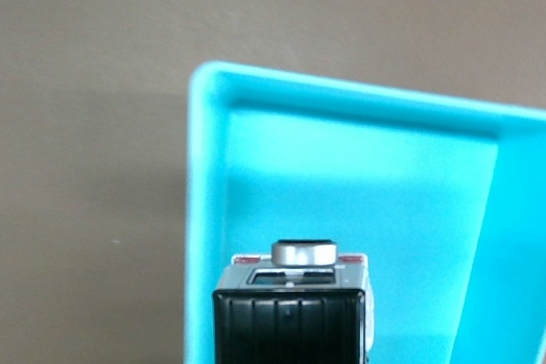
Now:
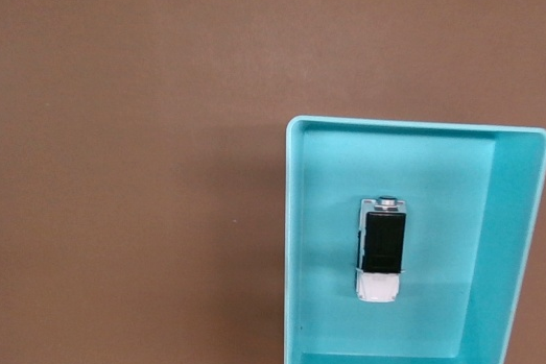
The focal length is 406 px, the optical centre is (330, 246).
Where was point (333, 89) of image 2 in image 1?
[276, 47]
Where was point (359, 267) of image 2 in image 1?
hidden
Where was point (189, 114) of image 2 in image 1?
[35, 65]
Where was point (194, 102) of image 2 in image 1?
[44, 46]
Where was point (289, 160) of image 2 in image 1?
[196, 141]
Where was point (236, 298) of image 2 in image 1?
[117, 360]
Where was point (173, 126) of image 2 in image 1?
[6, 83]
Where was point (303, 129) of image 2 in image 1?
[227, 104]
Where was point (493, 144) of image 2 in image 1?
[495, 147]
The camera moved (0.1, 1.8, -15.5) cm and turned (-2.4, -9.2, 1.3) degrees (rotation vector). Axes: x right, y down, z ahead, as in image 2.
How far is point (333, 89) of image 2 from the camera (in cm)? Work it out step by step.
Match in image 1: (276, 47)
Lens distortion: small
Corrected for the turn = (276, 47) rotated by (2.4, 9.2, -1.3) degrees = (336, 28)
Parallax in y = 28 - 89 = -61 px
Pixels from centre = 28 - 246 = -218 px
Depth = (focal length * move down - pixels from centre * move ahead) / parallax = (406 * 1.8 - (-218) * (-15.5)) / (-61) = (730.8 - 3379) / (-61) = -2648.2 / (-61) = 43.4 cm
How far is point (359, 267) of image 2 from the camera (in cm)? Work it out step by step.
Match in image 1: hidden, so can't triangulate
Depth by eye ≈ 46.7 cm
